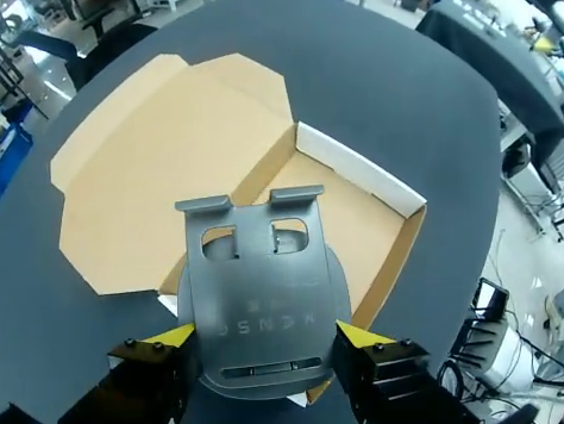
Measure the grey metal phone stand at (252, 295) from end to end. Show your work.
True span ≈ 8.1 cm
Endpoints: (179, 304), (345, 286)
Span in pixels = √((345 - 179)² + (304 - 286)²) = 167 px
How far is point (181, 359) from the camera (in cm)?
8.4
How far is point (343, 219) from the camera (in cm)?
23.4
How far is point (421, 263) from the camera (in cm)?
22.0
